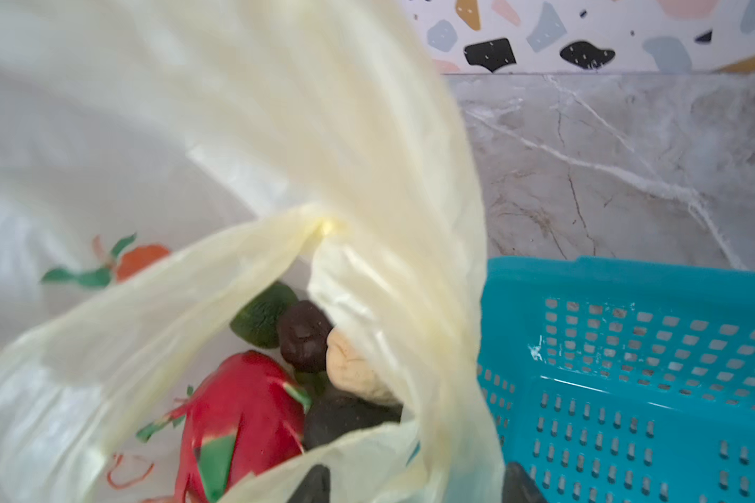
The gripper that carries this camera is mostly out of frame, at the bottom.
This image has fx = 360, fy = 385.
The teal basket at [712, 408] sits 0.209 meters from the gripper's fingertips.
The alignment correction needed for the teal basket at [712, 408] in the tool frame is 0.176 meters to the right and 0.070 meters down.
